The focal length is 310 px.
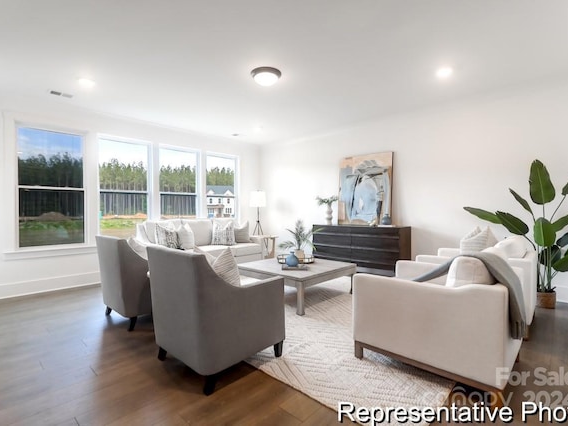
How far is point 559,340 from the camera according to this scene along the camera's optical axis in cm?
264

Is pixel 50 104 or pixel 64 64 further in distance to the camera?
pixel 50 104

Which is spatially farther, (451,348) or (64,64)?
(64,64)

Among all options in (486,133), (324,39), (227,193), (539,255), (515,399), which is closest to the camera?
(515,399)

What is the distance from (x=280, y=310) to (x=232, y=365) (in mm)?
506

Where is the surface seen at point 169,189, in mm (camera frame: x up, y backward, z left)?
(455, -5857, 2215)

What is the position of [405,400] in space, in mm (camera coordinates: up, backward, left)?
(-1094, -1794, -707)

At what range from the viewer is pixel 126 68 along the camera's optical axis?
333cm

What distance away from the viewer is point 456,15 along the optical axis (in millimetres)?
2475

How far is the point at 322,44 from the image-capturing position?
288 centimetres

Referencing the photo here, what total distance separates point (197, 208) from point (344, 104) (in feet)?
11.7

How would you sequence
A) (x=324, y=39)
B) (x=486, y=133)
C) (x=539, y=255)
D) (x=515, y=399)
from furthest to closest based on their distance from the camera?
(x=486, y=133) → (x=539, y=255) → (x=324, y=39) → (x=515, y=399)

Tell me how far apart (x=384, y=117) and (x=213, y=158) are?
3.57 m

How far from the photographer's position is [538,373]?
2.11 m

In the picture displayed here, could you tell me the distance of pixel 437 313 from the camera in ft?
6.10

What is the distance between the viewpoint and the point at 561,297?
379 centimetres

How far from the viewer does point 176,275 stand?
1909 mm

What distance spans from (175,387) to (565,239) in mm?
4291

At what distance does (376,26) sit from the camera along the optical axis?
8.59 ft

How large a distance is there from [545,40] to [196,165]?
18.1ft

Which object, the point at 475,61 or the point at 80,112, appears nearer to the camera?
the point at 475,61

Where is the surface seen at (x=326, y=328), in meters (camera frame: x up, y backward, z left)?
(-1.08, -2.86, -0.40)

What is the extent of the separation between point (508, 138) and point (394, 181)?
1.64 m
